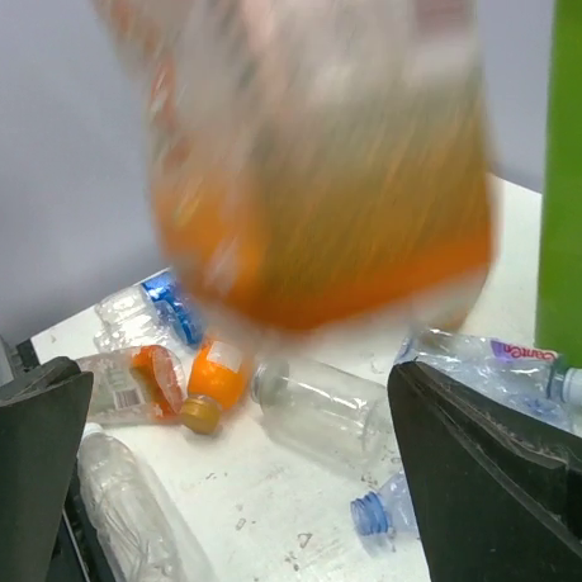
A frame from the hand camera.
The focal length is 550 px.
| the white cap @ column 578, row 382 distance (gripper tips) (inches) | 17.4 |
